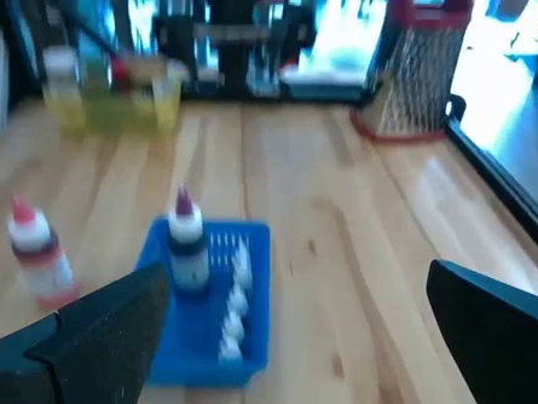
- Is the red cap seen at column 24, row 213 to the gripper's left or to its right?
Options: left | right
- left
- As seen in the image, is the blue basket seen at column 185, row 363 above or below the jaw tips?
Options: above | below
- below
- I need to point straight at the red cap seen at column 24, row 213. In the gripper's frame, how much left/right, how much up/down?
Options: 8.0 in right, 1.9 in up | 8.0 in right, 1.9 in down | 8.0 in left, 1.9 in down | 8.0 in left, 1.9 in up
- 8.0 in left, 1.9 in down
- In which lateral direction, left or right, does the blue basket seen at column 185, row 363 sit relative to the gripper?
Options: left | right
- left
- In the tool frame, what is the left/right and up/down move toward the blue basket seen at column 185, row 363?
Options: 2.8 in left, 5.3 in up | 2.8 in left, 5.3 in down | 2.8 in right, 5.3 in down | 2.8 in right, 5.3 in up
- 2.8 in left, 5.3 in down
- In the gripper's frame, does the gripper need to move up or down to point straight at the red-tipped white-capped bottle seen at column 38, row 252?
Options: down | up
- down
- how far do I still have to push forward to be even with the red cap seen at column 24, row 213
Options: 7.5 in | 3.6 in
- 7.5 in
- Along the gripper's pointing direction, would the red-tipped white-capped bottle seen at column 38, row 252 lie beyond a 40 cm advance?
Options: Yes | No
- No
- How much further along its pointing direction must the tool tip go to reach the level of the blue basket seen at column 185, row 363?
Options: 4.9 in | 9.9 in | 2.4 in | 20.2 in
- 4.9 in
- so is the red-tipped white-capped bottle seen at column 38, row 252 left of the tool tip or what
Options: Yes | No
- Yes
